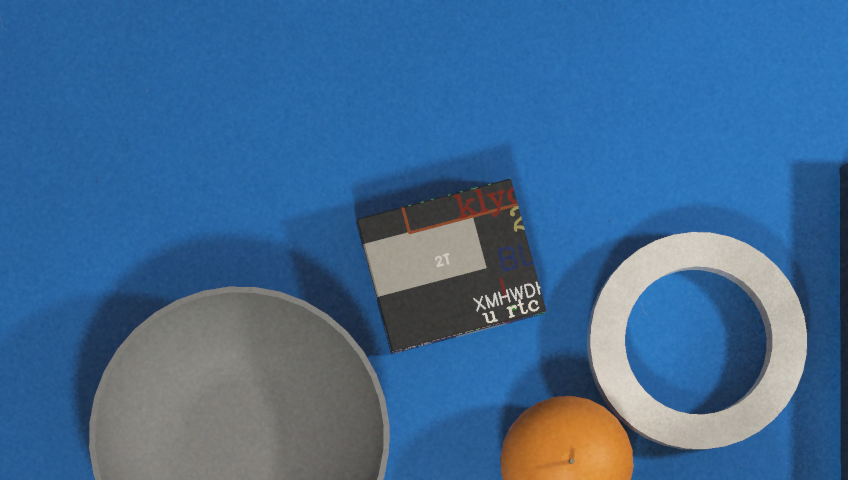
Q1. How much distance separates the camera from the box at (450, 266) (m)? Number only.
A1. 1.70

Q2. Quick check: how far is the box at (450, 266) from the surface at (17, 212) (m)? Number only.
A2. 0.23

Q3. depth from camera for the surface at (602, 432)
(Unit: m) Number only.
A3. 1.67

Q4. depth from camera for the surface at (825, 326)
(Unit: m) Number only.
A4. 1.73

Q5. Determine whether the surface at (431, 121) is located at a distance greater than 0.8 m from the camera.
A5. Yes

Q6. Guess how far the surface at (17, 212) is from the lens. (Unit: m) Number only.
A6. 1.73

